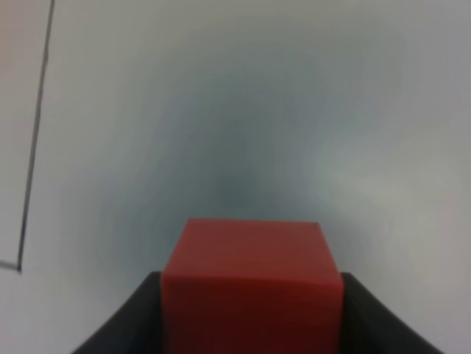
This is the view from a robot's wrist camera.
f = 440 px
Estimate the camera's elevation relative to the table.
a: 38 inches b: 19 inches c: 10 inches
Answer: c: 10 inches
